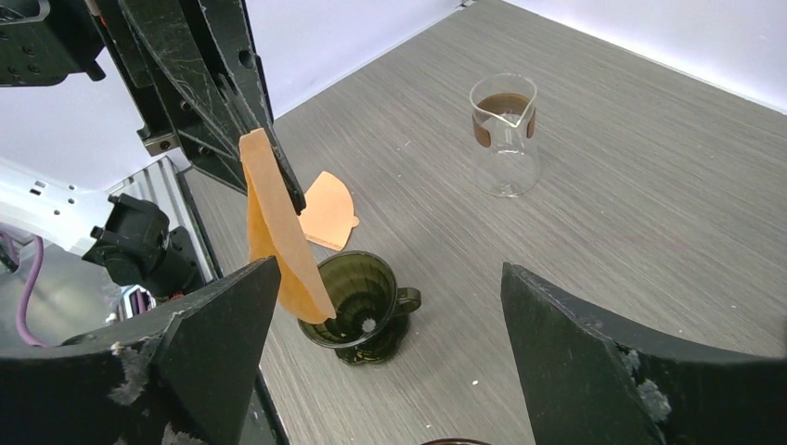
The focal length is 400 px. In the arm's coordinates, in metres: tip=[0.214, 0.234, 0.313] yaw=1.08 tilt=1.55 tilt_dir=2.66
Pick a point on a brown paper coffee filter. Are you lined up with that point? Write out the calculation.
Brown paper coffee filter: at (277, 238)
Where the gripper would land, going straight down: (464, 432)
Gap right in the image ≈ -0.041 m
Gap up in the image ≈ 0.012 m
Image right, in the arm's axes = (cos(yaw), sin(yaw)) = (cos(1.08), sin(1.08)) = (0.471, 0.882)
Image up, in the arm's axes = (-sin(yaw), cos(yaw)) = (-0.882, 0.471)
Move = gap right × image right + gap up × image up = -0.041 × (0.471, 0.882) + 0.012 × (-0.882, 0.471) = (-0.030, -0.031) m
Goal = tip + move = (0.214, 0.234) + (-0.030, -0.031) = (0.184, 0.203) m
Length of the move = √((-0.030)² + (-0.031)²) = 0.043 m
Lined up (within 0.02 m)? 0.043 ≥ 0.02, so no
